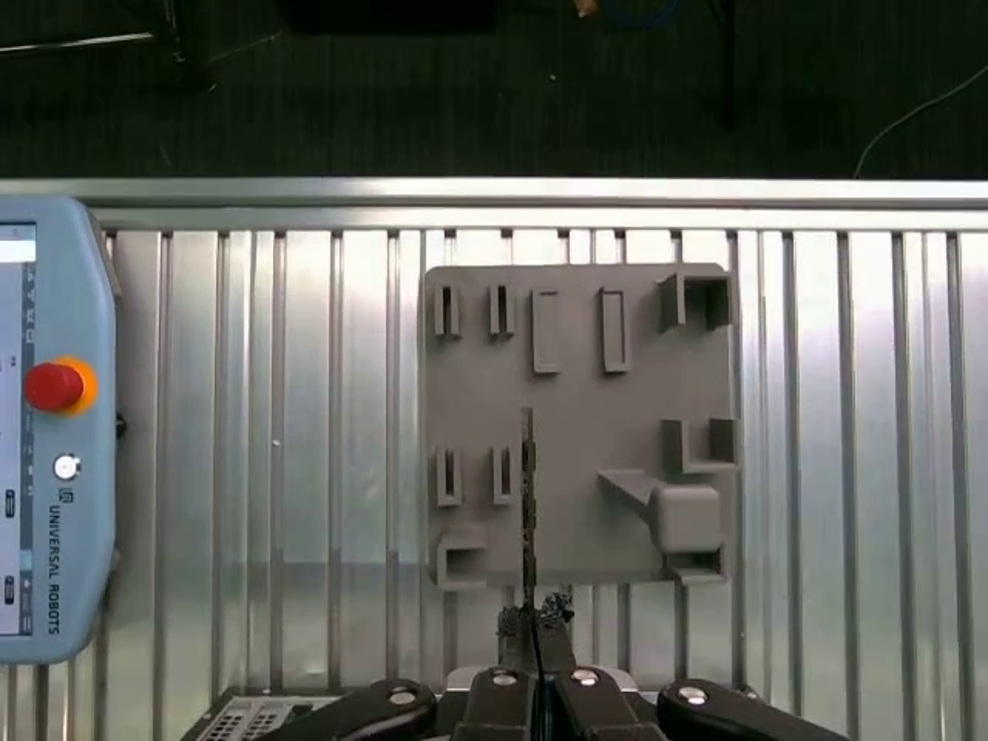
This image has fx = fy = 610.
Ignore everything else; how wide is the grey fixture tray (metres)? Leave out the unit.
0.201

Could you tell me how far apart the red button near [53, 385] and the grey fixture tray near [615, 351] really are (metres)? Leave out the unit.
0.347

